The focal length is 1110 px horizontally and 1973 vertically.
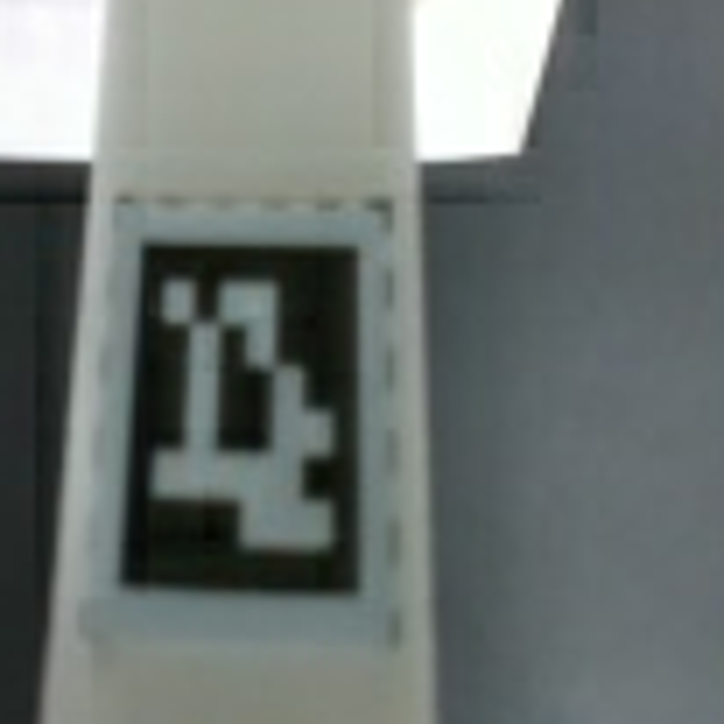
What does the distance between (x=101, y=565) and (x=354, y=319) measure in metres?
0.022

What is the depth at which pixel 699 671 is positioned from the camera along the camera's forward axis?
14.06 inches

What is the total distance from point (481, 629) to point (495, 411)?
0.065 m

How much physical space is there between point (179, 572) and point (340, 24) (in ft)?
0.104

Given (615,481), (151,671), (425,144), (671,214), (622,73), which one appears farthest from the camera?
(615,481)

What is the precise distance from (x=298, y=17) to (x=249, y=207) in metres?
0.012

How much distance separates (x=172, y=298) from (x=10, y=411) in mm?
189

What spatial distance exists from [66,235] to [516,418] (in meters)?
0.115

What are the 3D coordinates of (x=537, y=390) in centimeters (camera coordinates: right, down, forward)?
(4.3, 0.4, 27.5)

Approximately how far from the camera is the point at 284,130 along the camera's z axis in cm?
9.0

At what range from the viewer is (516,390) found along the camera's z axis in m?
0.274

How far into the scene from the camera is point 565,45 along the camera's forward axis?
8.65 inches

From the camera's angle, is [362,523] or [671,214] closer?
[362,523]

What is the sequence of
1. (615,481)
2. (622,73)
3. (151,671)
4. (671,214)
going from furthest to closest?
(615,481), (671,214), (622,73), (151,671)

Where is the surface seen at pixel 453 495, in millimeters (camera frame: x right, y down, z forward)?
(24, 20, 295)

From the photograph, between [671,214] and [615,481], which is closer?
[671,214]

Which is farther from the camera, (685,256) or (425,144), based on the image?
(685,256)

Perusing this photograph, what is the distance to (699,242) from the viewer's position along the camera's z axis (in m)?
0.254

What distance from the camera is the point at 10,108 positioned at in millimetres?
172

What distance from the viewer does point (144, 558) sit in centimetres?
7.8

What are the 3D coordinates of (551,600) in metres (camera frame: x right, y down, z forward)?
(0.055, 0.039, 0.327)

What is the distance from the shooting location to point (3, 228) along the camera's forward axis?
0.749 feet

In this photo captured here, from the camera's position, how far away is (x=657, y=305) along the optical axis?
10.39 inches
